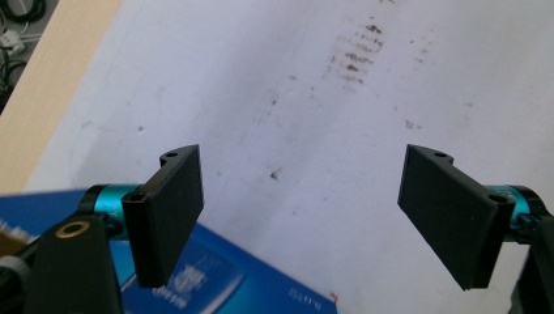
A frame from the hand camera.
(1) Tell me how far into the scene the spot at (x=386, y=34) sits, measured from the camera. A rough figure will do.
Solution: about 285 mm
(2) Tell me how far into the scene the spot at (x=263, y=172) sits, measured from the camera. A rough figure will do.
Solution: about 294 mm
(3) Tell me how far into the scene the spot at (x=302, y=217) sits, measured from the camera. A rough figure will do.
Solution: about 288 mm
